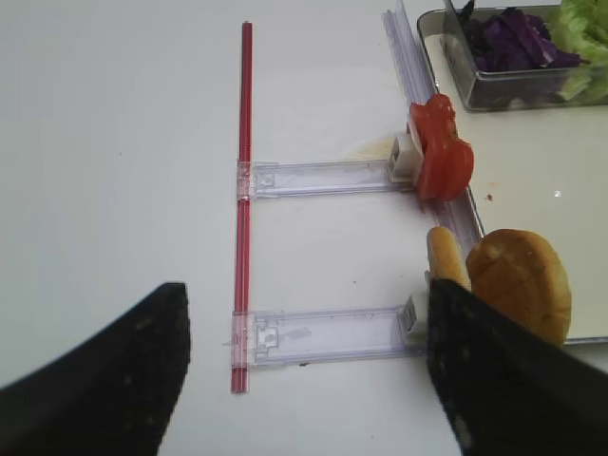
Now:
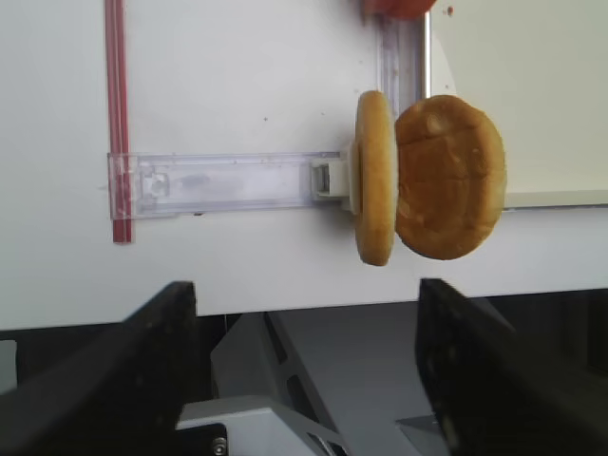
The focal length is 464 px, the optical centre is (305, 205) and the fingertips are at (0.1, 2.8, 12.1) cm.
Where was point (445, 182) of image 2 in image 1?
[515, 290]
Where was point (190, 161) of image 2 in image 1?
[296, 316]
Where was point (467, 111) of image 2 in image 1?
[515, 231]
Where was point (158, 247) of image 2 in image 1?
[268, 396]
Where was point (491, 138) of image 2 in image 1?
[539, 241]
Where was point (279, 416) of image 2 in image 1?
out of view
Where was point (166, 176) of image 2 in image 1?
[277, 330]
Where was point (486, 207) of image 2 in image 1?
[555, 295]
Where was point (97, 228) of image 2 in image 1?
[218, 378]
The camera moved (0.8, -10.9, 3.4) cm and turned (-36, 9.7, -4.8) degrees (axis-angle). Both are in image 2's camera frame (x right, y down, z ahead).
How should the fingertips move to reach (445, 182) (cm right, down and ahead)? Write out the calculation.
Match in image 1: (515, 290)
Lens distortion: small
Corrected for the turn = (515, 290) rotated by (36, -9.7, 4.8) degrees = (441, 2)
Disparity in y = 2 - 182 = -180 px
Pixels from centre = 2 - 205 = -203 px
Depth = (focal length · move down - pixels from centre · move ahead) / disparity = (464 · (-10.9) - (-203) · 3.4) / (-180) = (-5057.6 - (-690.2)) / (-180) = -4367.4 / (-180) = 24.3 cm
Right of the camera = (x - centre x) · depth / focal length = (445 - 305) · 24.3 / 464 = 7.3 cm
Down from the camera = (y - centre y) · depth / focal length = (182 - 205) · 24.3 / 464 = -1.2 cm
From the fingertips = (right, down, depth) - fingertips = (7.3, -1.2, 24.3) - (0.1, 2.8, 12.1) = (7.2, -4.0, 12.2) cm
Would the fingertips close on that exact spot? no
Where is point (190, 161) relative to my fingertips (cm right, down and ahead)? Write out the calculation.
Match in image 1: (296, 316)
Lens distortion: small
Corrected for the turn = (296, 316) rotated by (36, -9.7, 4.8) degrees = (214, 6)
Disparity in y = 6 - 161 = -155 px
Pixels from centre = 6 - 205 = -199 px
Depth = (focal length · move down - pixels from centre · move ahead) / disparity = (464 · (-10.9) - (-199) · 3.4) / (-155) = (-5057.6 - (-676.6)) / (-155) = -4381 / (-155) = 28.3 cm
Right of the camera = (x - centre x) · depth / focal length = (190 - 305) · 28.3 / 464 = -7.0 cm
Down from the camera = (y - centre y) · depth / focal length = (161 - 205) · 28.3 / 464 = -2.7 cm
From the fingertips = (right, down, depth) - fingertips = (-7.0, -2.7, 28.3) - (0.1, 2.8, 12.1) = (-7.1, -5.5, 16.2) cm
Would the fingertips close on that exact spot? no
